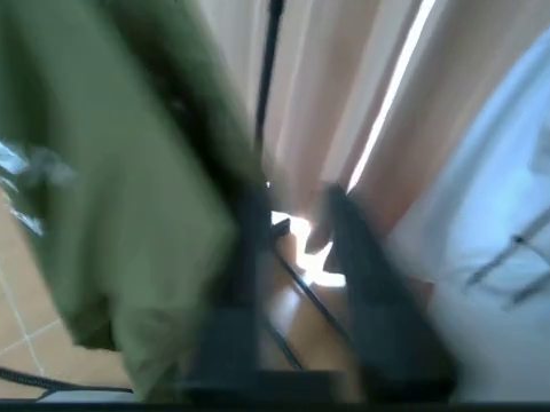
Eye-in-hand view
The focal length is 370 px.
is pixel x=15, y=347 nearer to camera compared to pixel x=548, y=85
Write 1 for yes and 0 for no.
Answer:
0
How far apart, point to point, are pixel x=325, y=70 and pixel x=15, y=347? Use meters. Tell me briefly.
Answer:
Straight line: 1.035 meters.
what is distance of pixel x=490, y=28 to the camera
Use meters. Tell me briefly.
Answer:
Close to 0.543 meters.
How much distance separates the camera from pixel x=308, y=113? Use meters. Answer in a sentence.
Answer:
The camera is 0.910 meters from pixel x=308, y=113.
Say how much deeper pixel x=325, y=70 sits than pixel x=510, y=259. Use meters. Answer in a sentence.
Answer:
The gap is 0.409 meters.
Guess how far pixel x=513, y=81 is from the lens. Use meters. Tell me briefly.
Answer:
Looks like 0.486 meters.
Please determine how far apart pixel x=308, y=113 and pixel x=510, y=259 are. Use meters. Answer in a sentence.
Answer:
That's roughly 0.605 meters.
